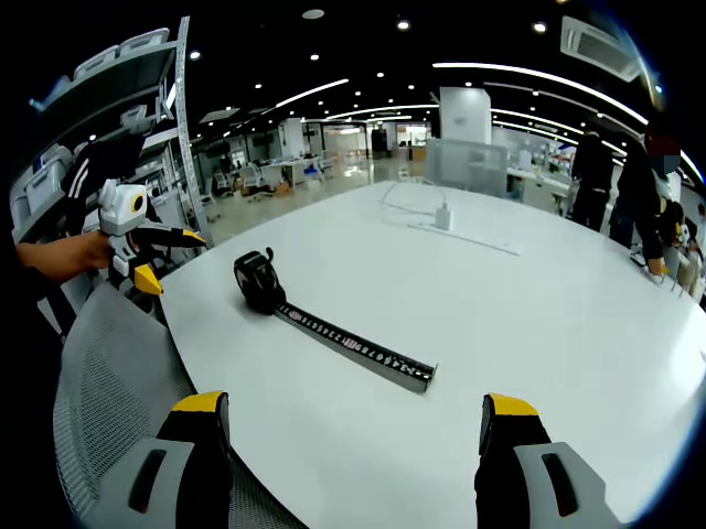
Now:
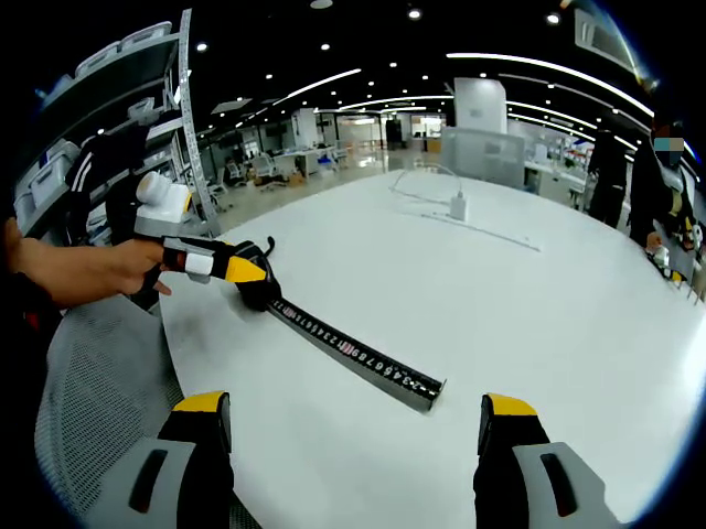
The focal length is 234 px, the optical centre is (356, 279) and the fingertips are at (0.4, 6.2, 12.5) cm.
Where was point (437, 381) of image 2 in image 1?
[429, 367]
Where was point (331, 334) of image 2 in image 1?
[335, 332]
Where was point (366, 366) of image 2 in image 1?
[368, 357]
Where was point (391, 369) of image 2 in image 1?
[390, 359]
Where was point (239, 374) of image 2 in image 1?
[245, 372]
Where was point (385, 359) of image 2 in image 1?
[384, 351]
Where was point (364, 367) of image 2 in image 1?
[367, 358]
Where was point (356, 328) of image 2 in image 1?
[357, 327]
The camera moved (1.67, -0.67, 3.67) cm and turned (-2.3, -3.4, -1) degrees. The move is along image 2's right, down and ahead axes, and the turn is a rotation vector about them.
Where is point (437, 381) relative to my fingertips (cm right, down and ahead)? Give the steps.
Same point in image 1: (429, 367)
Lens distortion: too large to triangulate
Depth by eye ≈ 18.3 cm
Right of the camera ≈ 7.1 cm
Down from the camera ≈ 9.0 cm
From the fingertips = (right, down, depth) - fingertips = (7.1, 9.0, 18.3) - (0.4, 6.2, 12.5) = (6.7, 2.8, 5.8) cm
Between the fingers? no
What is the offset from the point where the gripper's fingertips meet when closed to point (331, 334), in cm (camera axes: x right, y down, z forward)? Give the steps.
Same point in image 1: (335, 332)
Lens distortion: small
Without the rotation = (335, 332) rotated by (2.3, 3.4, 1) degrees = (348, 322)
Disparity in x = 348 - 331 = 17 px
Pixels from centre = 348 - 356 = -8 px
Depth = (focal length × move right - pixels from centre × move ahead) / disparity = (234 × 1.67 - (-8) × 3.67) / 17 = (390.78 - (-29.36)) / 17 = 420.14 / 17 = 24.7 cm
Right of the camera = (x - centre x) × depth / focal length = (331 - 356) × 24.7 / 234 = -2.6 cm
Down from the camera = (y - centre y) × depth / focal length = (334 - 279) × 24.7 / 234 = 5.8 cm
From the fingertips = (right, down, depth) - fingertips = (-2.6, 5.8, 24.7) - (0.4, 6.2, 12.5) = (-3.0, -0.4, 12.2) cm
Between the fingers? no
